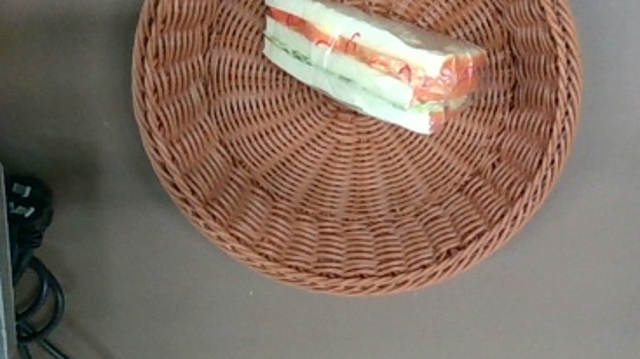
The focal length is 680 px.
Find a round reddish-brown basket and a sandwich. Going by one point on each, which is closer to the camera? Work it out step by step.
Round reddish-brown basket: pixel (346, 223), depth ≈ 52.6 cm
Sandwich: pixel (372, 58), depth ≈ 38.7 cm
Comparison: 38.7 < 52.6
Answer: sandwich
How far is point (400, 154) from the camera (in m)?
0.509
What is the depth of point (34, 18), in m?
0.475
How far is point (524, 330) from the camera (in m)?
0.577
